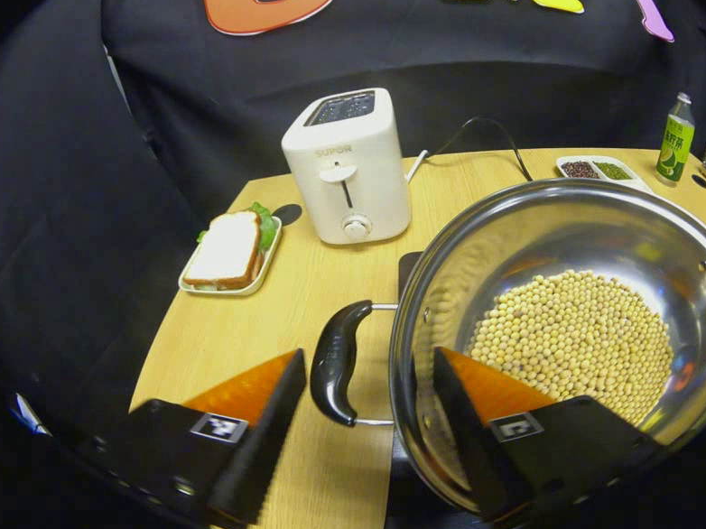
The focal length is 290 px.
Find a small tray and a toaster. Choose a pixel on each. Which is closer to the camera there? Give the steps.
Small tray: pixel (254, 285), depth: about 30.1 cm
Toaster: pixel (346, 168), depth: about 26.6 cm
Compare the depths: 26.6 < 30.1
Answer: toaster
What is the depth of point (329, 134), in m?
0.255
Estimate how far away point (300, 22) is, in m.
0.365
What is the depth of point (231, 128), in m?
0.506
